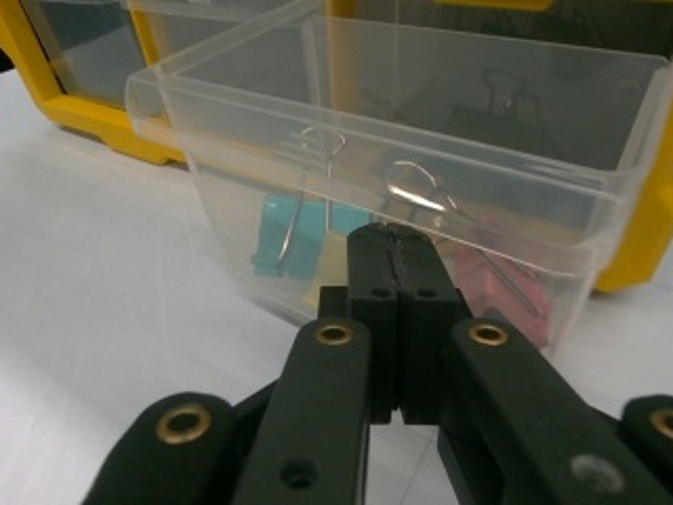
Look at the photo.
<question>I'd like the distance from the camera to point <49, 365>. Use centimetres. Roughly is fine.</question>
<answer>Roughly 18 cm from the viewpoint.</answer>
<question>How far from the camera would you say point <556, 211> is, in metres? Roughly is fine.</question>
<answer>Roughly 0.07 m.</answer>
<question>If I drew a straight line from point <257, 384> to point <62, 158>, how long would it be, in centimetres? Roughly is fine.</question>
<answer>I get 24 cm.</answer>
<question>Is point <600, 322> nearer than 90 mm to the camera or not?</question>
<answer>No</answer>
